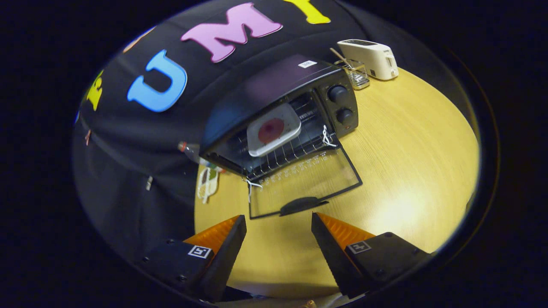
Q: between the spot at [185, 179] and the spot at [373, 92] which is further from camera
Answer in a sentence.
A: The spot at [185, 179] sits farther back.
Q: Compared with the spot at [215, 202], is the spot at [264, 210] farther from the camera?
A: No.
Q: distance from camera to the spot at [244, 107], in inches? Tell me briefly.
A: Around 9.3 inches.
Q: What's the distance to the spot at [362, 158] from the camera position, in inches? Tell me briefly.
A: About 10.8 inches from the camera.
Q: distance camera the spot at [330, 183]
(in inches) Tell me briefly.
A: Estimated at 11.5 inches.
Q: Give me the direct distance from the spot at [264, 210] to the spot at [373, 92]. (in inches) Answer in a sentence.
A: It's about 20.6 inches.
